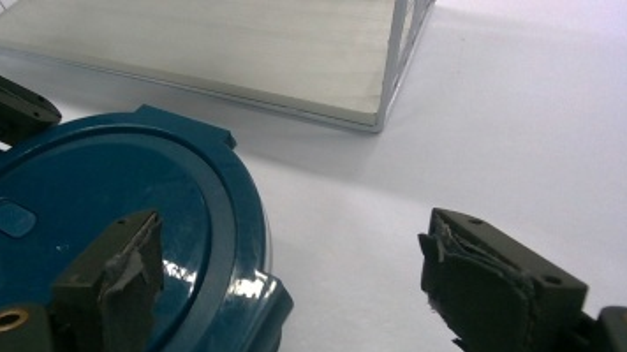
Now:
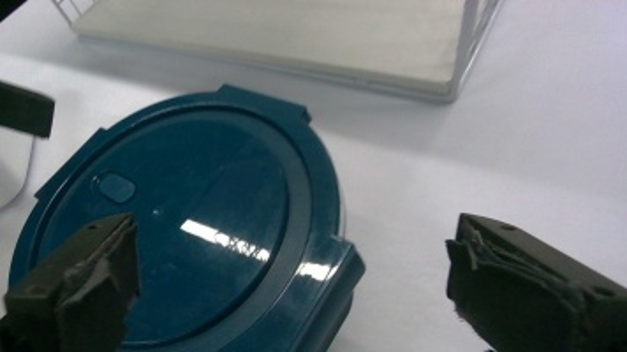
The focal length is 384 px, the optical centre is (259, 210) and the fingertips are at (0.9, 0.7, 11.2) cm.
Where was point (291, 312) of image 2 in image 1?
out of view
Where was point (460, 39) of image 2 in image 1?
[385, 73]
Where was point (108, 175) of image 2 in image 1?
[3, 204]
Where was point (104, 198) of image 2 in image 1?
out of view
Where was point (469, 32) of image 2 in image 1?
[393, 67]
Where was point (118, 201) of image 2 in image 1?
[15, 235]
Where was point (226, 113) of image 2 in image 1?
[143, 136]
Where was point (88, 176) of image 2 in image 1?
out of view
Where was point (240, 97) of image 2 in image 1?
[159, 119]
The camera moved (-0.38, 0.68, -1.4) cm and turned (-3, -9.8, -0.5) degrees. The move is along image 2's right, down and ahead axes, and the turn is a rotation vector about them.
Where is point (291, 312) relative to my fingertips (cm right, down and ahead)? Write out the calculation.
In image 1: out of view, so can't triangulate
Depth by eye ~ 12.2 cm
Right of the camera = (x - centre x) * depth / focal length = (291 - 259) * 12.2 / 384 = 1.0 cm
Down from the camera = (y - centre y) * depth / focal length = (312 - 210) * 12.2 / 384 = 3.2 cm
From the fingertips = (right, down, depth) - fingertips = (1.0, 3.2, 12.2) - (0.9, 0.7, 11.2) = (0.1, 2.5, 1.0) cm
If I closed now, would that point be between the fingertips? no
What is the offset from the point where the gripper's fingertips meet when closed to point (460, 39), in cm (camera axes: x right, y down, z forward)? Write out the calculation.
In image 1: (385, 73)
Lens distortion: small
Without the rotation = (385, 73) rotated by (3, 9.8, 0.5) degrees = (468, 40)
Parallax in x = 468 - 460 = 8 px, too small to triangulate
Depth by eye ~ 20.2 cm
Right of the camera ~ 10.7 cm
Down from the camera ~ -9.1 cm
From the fingertips = (right, down, depth) - fingertips = (10.7, -9.1, 20.2) - (0.9, 0.7, 11.2) = (9.8, -9.8, 9.0) cm
If I closed now, would that point be between the fingertips? no
